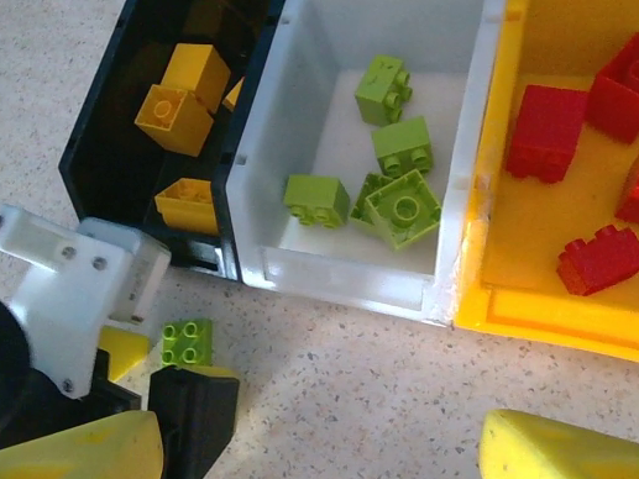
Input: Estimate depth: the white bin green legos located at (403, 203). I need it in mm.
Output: 259 millimeters, roughly.
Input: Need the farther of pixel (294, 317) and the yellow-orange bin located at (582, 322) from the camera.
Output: It would be pixel (294, 317).
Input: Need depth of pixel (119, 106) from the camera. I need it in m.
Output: Pixel (119, 106) sits about 0.32 meters away.
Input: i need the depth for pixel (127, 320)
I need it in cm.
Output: Around 23 centimeters.
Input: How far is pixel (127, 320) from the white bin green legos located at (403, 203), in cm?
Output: 15 centimeters or so.
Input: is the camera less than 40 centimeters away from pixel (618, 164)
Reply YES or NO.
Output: YES
